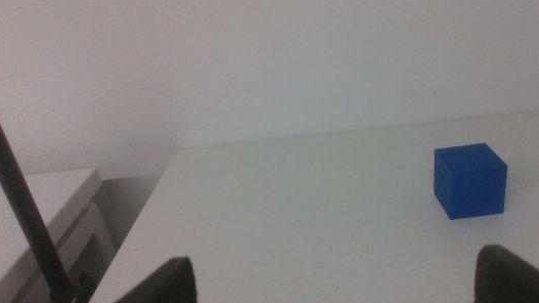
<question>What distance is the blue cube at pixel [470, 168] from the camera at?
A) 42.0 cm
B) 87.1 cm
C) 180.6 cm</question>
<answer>A)</answer>
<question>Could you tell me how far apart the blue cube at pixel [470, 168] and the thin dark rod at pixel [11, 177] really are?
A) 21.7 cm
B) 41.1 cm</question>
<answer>B)</answer>
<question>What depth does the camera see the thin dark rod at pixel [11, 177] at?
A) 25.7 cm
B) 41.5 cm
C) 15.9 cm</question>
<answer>B)</answer>
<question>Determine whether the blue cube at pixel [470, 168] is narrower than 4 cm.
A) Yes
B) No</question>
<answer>B)</answer>
